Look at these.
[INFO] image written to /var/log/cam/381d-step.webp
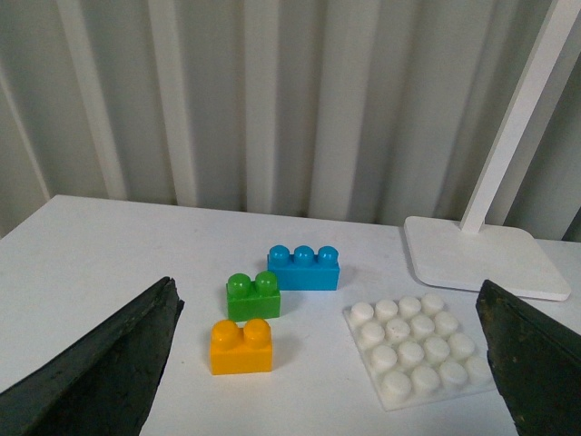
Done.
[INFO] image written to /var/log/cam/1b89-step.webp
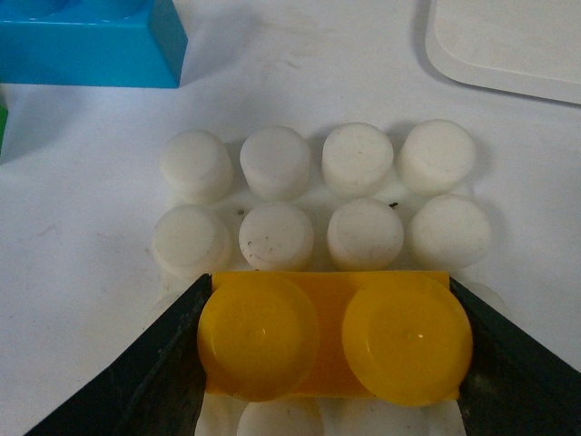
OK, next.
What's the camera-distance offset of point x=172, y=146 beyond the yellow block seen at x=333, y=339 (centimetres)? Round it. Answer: 5
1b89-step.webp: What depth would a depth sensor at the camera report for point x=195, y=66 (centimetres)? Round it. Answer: 18
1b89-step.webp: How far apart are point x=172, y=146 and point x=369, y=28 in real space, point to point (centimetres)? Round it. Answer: 12
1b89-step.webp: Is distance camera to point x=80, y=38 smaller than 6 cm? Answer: no
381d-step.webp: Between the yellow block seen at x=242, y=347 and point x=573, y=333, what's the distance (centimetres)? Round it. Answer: 33
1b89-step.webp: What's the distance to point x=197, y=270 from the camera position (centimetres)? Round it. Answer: 12
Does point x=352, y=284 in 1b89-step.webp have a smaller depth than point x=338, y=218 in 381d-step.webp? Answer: yes
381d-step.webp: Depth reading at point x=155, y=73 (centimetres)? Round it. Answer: 60
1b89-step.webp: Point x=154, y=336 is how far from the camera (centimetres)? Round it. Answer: 7
